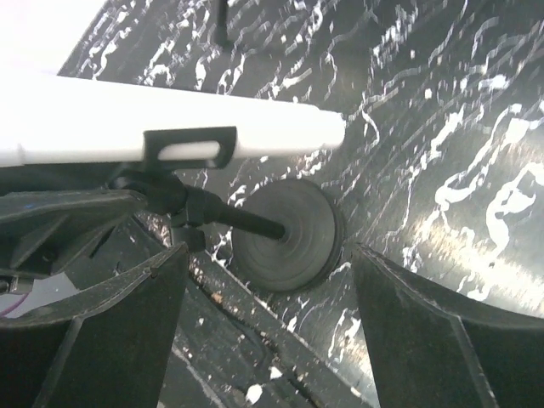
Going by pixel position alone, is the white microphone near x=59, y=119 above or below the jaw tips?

above

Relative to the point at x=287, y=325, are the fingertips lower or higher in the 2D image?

higher

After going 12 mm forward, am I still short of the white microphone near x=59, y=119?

yep

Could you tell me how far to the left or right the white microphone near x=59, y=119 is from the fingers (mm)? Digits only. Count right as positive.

-77

